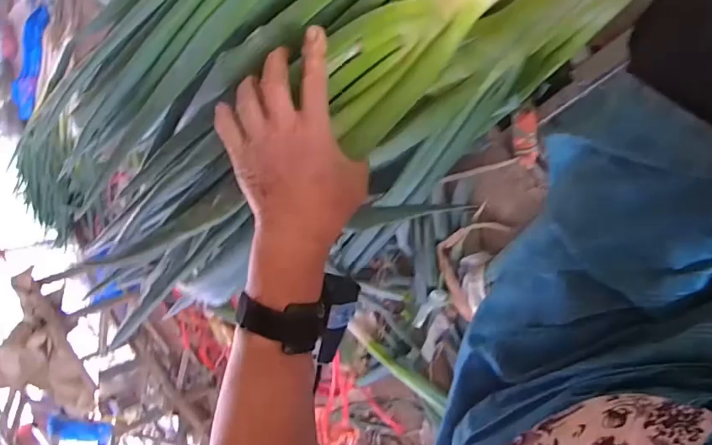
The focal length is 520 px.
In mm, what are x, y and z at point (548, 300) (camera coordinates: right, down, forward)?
(129, 56, 335)

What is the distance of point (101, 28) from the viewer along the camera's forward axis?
0.55m

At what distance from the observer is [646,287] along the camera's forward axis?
29.1cm

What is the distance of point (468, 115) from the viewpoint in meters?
0.50

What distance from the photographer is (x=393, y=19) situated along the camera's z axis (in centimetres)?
36.7

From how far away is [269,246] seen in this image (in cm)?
36.9

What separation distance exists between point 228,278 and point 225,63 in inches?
7.98

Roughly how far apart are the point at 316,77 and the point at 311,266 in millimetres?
138

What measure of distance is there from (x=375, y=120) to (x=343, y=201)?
0.07 metres

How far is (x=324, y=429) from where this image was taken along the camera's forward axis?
51.11 inches

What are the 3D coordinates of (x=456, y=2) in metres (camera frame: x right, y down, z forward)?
(0.071, -0.160, 0.351)

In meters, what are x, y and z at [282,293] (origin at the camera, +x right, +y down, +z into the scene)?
(-0.052, 0.050, 0.359)

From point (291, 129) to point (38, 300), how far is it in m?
1.51

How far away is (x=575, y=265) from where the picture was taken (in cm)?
31.5

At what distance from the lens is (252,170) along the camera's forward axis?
1.259 feet

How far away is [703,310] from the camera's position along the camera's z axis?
27.4 centimetres
